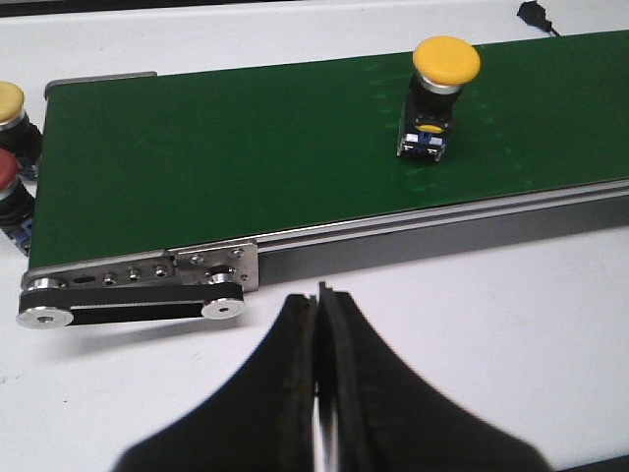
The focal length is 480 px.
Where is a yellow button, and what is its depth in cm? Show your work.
Pixel: (448, 61)
Edges: (413, 60), (480, 60)
Apparent size = 480 - 413 = 67 px
True size ≈ 3.8 cm
Distance from the camera = focal length · true size / apparent size = 480 · 3.8 / 67 = 27.2 cm
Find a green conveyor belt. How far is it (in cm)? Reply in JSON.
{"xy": [171, 161], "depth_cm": 31.9}
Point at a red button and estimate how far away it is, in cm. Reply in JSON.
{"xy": [7, 159], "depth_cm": 30.6}
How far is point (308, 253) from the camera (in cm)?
36.2
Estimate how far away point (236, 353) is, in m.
0.323
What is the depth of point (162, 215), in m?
0.296
